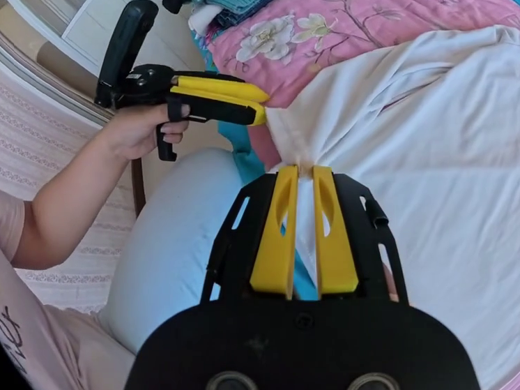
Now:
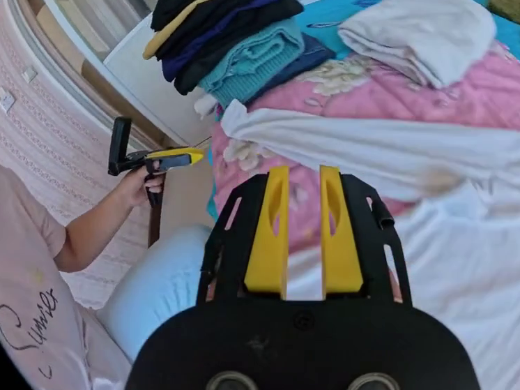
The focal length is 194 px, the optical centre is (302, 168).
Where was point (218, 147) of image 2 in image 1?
[226, 55]
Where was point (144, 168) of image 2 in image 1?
moved
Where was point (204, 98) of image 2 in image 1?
[201, 12]
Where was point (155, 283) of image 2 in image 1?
[175, 228]
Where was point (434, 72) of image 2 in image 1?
out of view
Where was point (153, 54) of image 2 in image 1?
out of view
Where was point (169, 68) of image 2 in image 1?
out of view
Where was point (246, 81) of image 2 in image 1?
out of view
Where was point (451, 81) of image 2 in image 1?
out of view
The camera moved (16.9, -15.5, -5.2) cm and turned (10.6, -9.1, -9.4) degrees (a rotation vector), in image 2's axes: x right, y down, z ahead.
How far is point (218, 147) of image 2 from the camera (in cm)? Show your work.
Same point in image 1: (226, 55)
Lens distortion: too large to triangulate
Depth by eye ≈ 54.2 cm
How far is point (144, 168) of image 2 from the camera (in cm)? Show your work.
Same point in image 1: it moved, so can't triangulate
Depth by eye ≈ 29.8 cm
